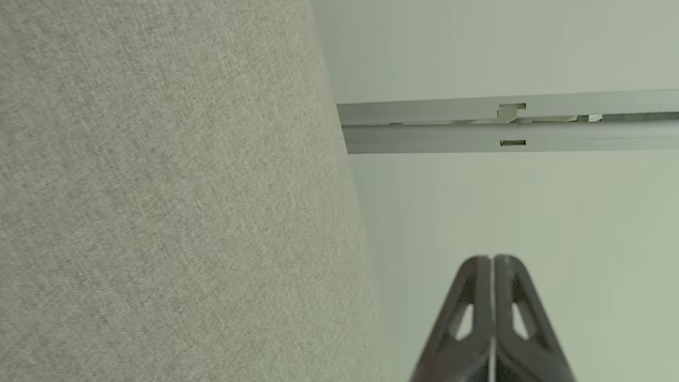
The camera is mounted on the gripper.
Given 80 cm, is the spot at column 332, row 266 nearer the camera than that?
yes

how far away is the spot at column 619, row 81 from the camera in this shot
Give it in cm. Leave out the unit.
59.3

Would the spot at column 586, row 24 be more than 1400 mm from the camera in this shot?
no

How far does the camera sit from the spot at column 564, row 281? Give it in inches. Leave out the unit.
29.1

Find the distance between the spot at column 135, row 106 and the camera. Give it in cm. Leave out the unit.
21.3

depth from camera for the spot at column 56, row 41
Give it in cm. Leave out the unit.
18.6

